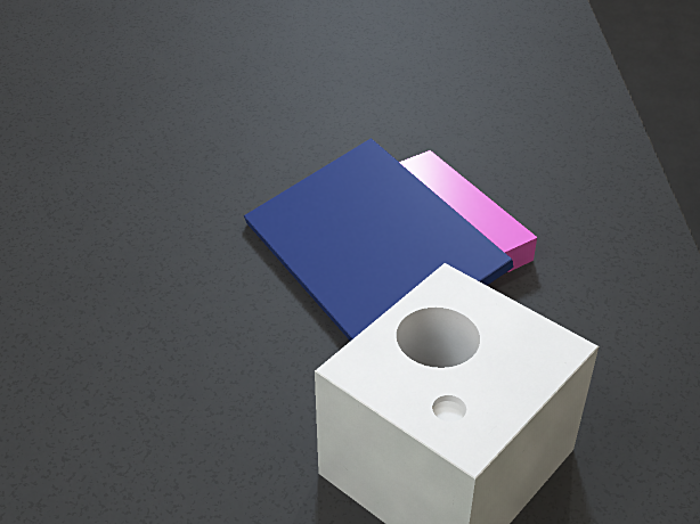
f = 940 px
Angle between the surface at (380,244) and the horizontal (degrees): 14°
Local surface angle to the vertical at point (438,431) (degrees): 90°
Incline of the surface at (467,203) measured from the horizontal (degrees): 0°
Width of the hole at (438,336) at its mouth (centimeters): 4 cm
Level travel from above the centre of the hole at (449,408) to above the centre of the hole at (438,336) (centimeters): 4 cm
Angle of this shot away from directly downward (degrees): 48°
